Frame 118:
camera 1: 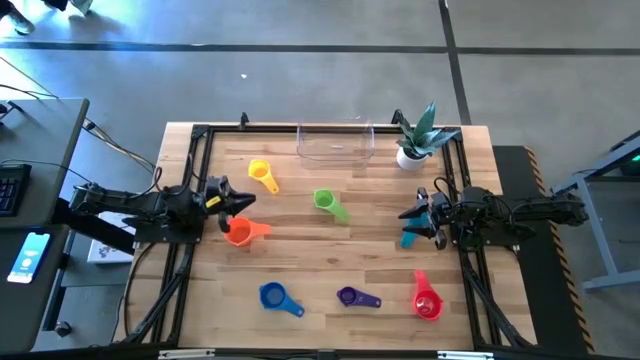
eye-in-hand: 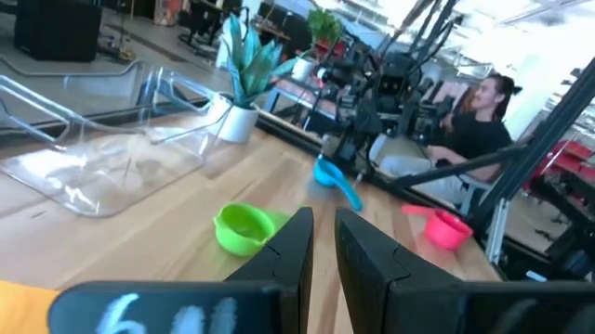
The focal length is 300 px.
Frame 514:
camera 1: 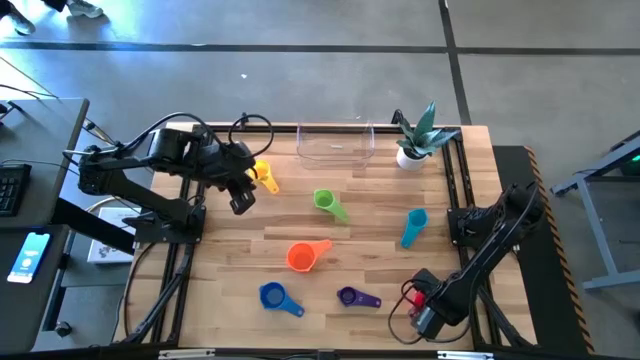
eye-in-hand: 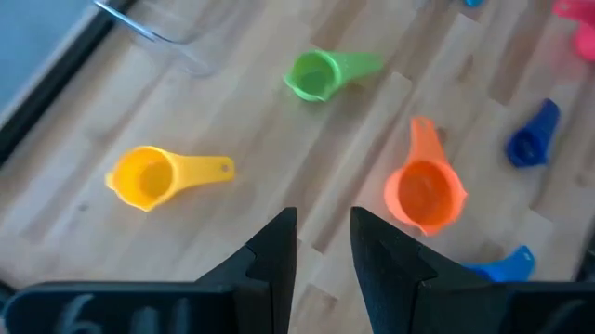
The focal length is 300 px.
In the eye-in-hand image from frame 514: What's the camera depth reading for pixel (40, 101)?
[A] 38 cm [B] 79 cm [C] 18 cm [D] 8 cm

A

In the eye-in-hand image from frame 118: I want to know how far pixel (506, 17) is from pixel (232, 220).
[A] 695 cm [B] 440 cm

B

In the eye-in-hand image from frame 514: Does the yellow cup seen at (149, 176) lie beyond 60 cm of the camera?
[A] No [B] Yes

A

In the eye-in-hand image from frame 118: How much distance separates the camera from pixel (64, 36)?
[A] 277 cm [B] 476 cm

A

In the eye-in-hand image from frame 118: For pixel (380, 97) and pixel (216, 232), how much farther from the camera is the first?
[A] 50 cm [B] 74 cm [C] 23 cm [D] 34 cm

C

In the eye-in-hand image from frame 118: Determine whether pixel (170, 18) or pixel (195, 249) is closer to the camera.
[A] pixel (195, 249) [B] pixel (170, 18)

A

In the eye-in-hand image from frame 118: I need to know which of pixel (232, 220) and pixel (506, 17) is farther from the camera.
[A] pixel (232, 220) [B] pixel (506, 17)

B

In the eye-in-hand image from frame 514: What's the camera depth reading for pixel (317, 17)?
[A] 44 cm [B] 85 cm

A

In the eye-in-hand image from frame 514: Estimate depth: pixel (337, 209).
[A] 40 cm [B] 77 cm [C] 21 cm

A

